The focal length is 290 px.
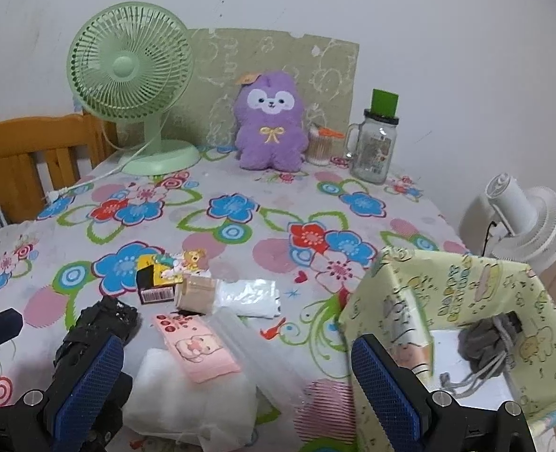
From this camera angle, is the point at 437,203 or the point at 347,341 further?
the point at 437,203

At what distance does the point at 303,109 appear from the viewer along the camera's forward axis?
57.1 cm

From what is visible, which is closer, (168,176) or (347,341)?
(347,341)

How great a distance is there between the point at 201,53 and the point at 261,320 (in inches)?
22.68

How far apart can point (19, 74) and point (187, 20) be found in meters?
0.51

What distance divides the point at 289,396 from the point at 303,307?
0.316ft

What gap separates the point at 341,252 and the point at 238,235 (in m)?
0.13

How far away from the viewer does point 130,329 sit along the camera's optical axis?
0.21 m

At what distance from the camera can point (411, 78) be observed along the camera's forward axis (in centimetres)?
58.1

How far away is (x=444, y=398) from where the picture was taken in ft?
0.22

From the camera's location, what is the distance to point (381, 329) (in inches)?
6.70

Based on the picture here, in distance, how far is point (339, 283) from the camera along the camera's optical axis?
1.023 ft

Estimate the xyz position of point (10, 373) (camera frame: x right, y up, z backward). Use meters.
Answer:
(-0.236, -0.128, -0.149)

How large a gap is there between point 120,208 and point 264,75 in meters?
0.41

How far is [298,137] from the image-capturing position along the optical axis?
1.800ft

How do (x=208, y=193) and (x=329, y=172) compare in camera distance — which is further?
(x=329, y=172)

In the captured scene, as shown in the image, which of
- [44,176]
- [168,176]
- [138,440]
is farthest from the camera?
[44,176]

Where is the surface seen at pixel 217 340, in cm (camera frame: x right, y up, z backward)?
(-4.7, -9.1, -21.5)

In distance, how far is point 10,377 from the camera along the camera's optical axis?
0.479 feet

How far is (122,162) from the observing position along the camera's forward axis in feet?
1.70

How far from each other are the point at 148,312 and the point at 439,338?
289mm

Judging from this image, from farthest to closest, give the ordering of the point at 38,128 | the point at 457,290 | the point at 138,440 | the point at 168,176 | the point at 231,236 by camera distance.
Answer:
1. the point at 38,128
2. the point at 168,176
3. the point at 231,236
4. the point at 457,290
5. the point at 138,440

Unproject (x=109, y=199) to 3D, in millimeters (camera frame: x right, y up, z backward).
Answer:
(-272, 50, -417)
